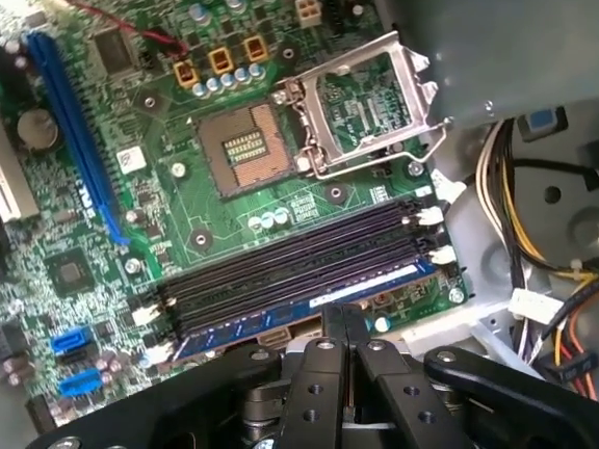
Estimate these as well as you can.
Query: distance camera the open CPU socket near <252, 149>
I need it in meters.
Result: Roughly 0.211 meters.
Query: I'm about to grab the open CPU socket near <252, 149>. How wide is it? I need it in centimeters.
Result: Roughly 3.8 centimeters.
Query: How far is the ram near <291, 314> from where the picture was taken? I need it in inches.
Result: Roughly 7.6 inches.
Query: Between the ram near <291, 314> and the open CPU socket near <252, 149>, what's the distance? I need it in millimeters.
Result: Roughly 85 millimeters.
